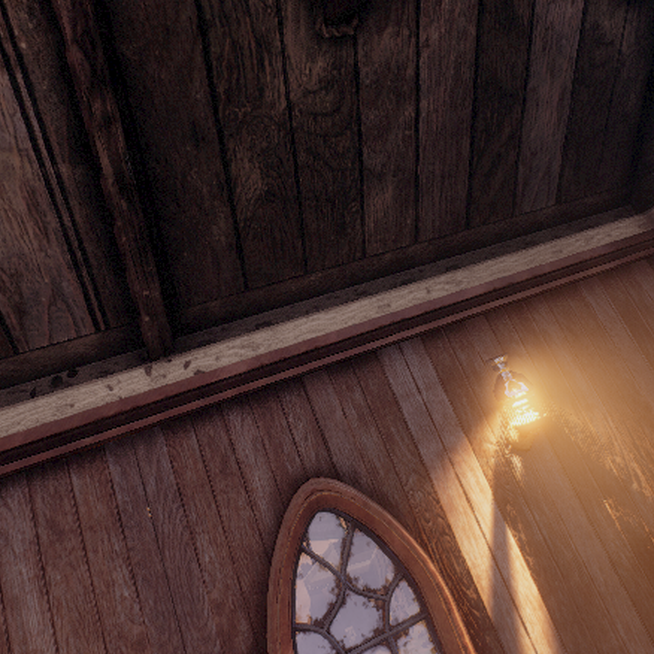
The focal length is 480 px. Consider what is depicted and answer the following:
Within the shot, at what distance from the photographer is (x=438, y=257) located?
411 centimetres

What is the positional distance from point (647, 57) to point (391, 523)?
4312 millimetres

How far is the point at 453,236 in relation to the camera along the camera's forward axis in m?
4.08

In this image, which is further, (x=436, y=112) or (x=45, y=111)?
(x=436, y=112)

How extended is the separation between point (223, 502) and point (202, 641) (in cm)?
73

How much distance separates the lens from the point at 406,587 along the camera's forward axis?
38.8 ft

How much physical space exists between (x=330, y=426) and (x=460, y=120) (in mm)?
2458

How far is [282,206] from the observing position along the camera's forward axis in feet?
10.7

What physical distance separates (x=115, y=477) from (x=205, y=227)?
1.67m

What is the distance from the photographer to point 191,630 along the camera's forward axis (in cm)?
282

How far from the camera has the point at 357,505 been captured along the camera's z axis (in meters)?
3.20

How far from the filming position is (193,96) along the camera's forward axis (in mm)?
2688

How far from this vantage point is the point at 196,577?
2.91 m

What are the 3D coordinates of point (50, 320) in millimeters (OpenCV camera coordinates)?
(-1775, -48, 2904)

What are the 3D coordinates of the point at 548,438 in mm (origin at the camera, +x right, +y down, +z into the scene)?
(1619, 802, 3792)

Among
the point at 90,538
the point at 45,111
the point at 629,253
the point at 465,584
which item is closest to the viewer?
the point at 45,111

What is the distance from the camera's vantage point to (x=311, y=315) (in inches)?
138

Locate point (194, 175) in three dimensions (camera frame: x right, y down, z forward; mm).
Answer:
(-846, -969, 2901)

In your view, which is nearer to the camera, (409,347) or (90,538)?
(90,538)

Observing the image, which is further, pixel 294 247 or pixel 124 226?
pixel 294 247

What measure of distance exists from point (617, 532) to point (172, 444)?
3.17 metres

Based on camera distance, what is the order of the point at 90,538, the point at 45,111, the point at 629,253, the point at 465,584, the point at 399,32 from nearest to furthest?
the point at 45,111, the point at 90,538, the point at 399,32, the point at 465,584, the point at 629,253

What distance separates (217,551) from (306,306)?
176cm
